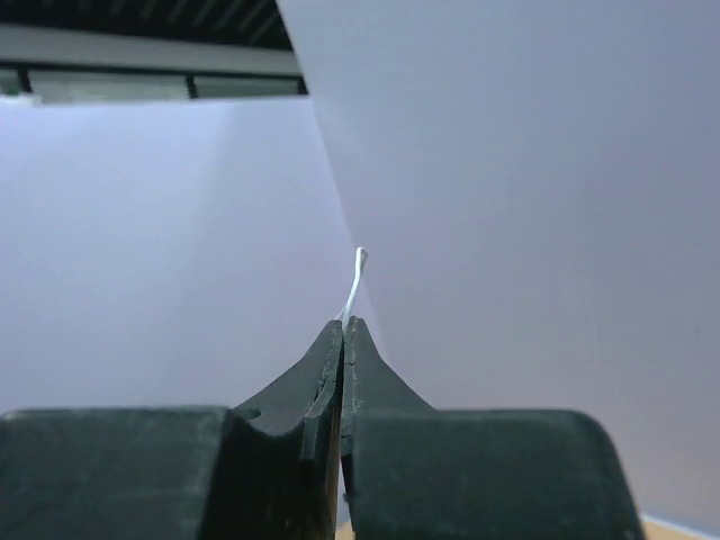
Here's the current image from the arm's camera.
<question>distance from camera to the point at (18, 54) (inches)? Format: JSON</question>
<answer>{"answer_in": 116.2}</answer>
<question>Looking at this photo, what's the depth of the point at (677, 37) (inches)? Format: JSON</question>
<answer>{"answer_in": 20.6}</answer>
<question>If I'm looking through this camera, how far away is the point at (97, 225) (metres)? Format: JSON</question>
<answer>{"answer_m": 0.753}</answer>
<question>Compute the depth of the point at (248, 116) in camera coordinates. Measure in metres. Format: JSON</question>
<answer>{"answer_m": 0.949}</answer>
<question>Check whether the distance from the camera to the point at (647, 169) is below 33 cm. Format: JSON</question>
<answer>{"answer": false}</answer>
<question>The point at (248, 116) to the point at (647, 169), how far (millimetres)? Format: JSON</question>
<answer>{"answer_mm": 748}</answer>
